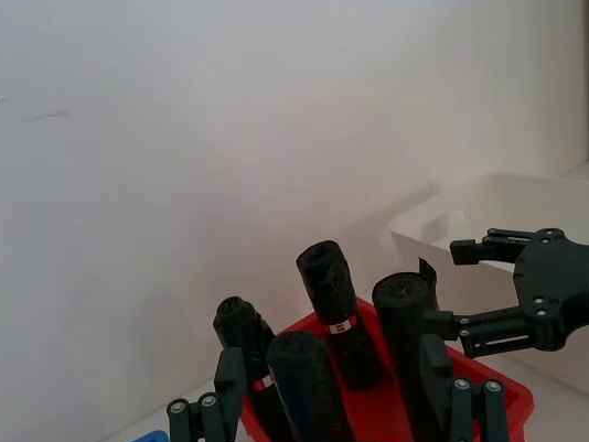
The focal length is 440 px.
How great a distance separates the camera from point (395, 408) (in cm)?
41.7

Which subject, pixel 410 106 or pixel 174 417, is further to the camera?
pixel 410 106

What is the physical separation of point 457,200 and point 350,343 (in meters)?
0.274

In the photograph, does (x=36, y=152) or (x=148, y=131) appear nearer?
(x=36, y=152)

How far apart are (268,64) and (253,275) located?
25.3 centimetres

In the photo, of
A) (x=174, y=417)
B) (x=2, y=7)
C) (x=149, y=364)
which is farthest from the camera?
(x=149, y=364)

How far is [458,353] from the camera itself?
14.33 inches

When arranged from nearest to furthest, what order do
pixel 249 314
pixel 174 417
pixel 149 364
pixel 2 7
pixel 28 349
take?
1. pixel 174 417
2. pixel 249 314
3. pixel 2 7
4. pixel 28 349
5. pixel 149 364

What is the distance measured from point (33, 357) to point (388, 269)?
0.453 m

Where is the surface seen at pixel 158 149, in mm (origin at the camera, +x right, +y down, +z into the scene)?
(-144, -76, 466)

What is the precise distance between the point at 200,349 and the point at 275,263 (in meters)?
0.137

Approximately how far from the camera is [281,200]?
54.3 cm

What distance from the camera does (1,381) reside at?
0.443 metres

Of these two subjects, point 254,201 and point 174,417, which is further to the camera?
point 254,201

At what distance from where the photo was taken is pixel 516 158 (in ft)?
2.361

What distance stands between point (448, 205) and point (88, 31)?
46.1cm

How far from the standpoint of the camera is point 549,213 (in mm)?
527

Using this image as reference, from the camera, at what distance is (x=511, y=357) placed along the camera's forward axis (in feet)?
1.382

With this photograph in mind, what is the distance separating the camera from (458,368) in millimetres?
355

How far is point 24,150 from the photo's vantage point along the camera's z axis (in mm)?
413

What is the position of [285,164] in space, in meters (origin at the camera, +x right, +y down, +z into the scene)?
(-0.011, -0.069, 0.536)

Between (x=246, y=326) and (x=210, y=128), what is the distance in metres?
0.236

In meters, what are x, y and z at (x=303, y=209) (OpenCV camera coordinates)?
(0.012, -0.014, 0.561)
